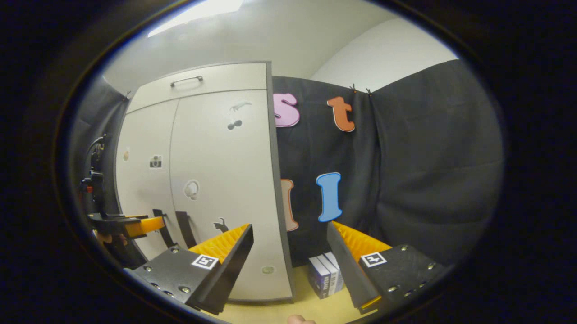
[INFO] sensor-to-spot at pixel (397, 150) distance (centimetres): 67.0
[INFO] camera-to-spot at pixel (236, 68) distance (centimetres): 32.9
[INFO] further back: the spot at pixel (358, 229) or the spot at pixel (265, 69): spot at pixel (358, 229)
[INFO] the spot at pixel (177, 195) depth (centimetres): 24.6
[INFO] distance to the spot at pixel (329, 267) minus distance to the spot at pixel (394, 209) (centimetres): -27.4
